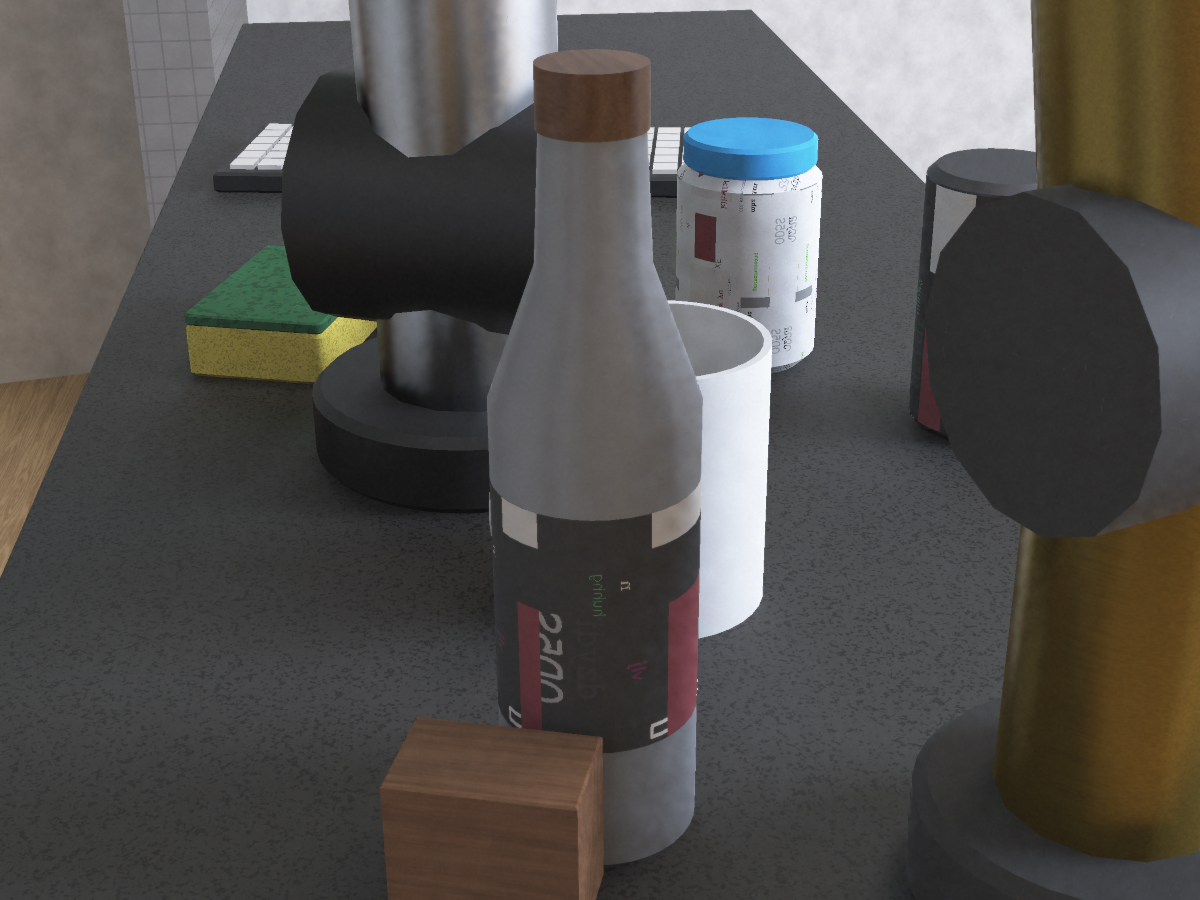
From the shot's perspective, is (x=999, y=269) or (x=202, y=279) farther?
(x=202, y=279)

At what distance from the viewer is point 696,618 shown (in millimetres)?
490

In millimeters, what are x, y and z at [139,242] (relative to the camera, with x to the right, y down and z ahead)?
(-829, -374, 3040)

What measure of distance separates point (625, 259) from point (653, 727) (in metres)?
0.138

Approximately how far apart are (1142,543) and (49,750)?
1.159 feet

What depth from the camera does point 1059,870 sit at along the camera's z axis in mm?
443

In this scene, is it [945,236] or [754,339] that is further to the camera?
[945,236]

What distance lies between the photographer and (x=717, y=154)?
31.32 inches

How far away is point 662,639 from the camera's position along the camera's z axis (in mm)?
475

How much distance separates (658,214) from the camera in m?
1.086

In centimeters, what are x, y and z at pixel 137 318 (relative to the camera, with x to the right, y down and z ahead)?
(-25.2, -7.2, 92.0)

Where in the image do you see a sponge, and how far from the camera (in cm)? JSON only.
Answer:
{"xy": [266, 327], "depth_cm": 82.4}

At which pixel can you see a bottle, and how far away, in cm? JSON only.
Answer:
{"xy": [599, 464], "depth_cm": 44.5}

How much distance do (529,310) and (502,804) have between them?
0.132 meters

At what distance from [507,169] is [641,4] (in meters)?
2.590

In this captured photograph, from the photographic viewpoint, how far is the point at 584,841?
18.08 inches

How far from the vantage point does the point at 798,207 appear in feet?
2.643

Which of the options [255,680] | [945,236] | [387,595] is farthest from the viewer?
[945,236]

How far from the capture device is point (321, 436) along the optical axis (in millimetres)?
733
